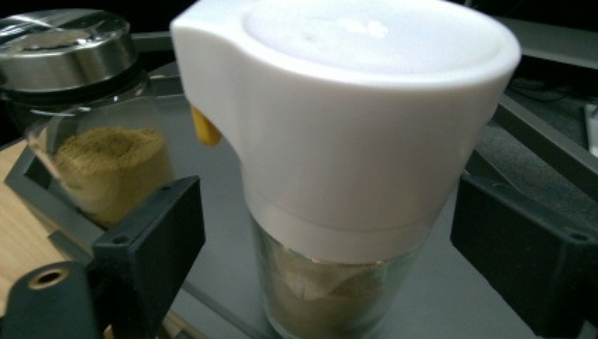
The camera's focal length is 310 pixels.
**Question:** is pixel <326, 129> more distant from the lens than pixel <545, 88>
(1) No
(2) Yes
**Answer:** 1

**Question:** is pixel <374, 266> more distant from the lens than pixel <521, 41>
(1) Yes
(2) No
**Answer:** 2

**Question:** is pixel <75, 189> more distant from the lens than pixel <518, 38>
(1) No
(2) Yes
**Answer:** 1

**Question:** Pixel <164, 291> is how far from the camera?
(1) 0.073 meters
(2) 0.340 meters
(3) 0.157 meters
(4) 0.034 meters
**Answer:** 1

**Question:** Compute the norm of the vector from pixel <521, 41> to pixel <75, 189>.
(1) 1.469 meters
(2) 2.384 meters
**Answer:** 2

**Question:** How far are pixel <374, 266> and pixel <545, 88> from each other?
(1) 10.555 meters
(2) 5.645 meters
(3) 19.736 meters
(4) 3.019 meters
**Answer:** 4

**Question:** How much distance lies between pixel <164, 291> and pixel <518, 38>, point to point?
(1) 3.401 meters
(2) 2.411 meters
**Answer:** 2

